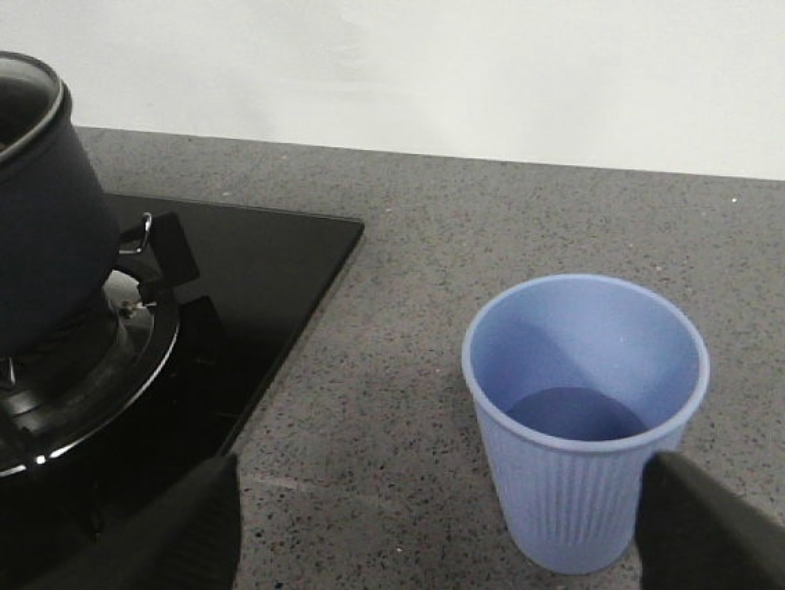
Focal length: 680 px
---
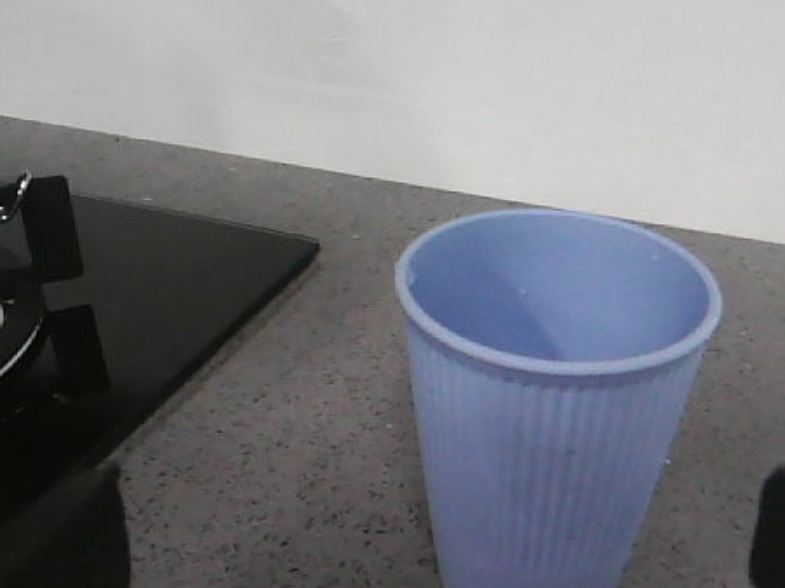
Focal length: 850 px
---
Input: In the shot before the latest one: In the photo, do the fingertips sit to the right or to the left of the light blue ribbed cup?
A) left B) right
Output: A
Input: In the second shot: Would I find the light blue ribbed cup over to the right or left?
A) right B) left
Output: A
